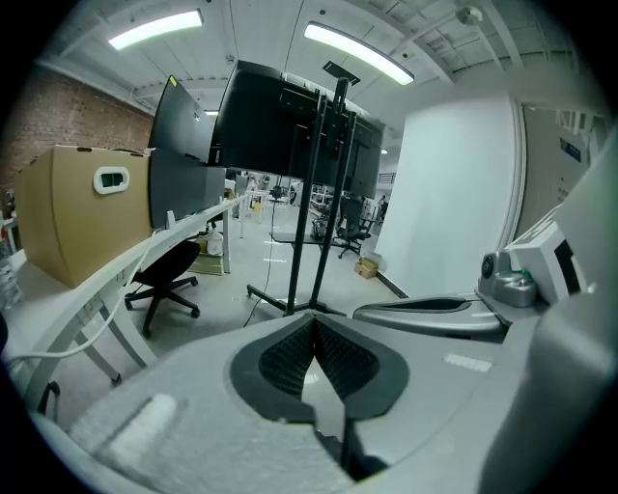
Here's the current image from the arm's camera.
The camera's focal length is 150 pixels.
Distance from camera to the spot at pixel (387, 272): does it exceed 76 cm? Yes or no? Yes.
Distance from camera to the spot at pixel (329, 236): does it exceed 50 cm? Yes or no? Yes.
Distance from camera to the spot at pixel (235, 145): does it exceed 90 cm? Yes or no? No.
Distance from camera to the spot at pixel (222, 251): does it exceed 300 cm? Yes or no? No.
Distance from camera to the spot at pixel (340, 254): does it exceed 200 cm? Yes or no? Yes.
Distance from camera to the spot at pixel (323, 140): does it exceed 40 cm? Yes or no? Yes.
